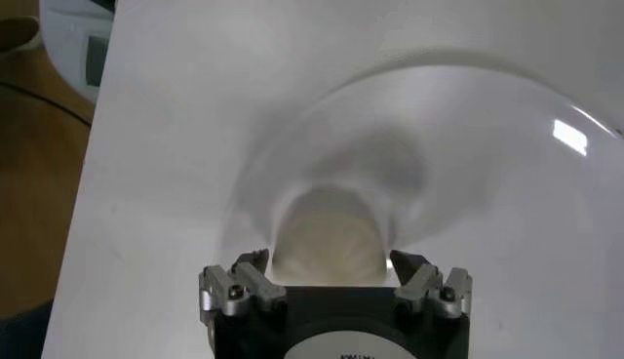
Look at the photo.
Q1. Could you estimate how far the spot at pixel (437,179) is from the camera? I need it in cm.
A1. About 23.7 centimeters from the camera.

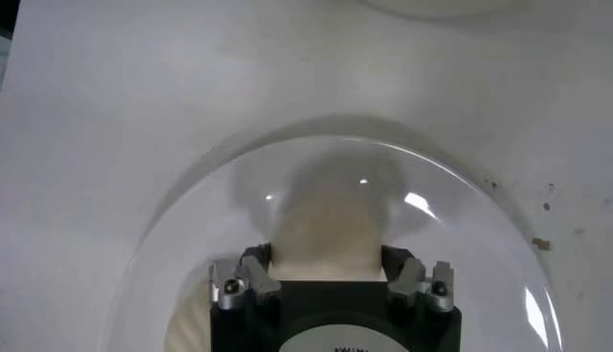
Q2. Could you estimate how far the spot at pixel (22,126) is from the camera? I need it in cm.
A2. About 24.9 centimeters from the camera.

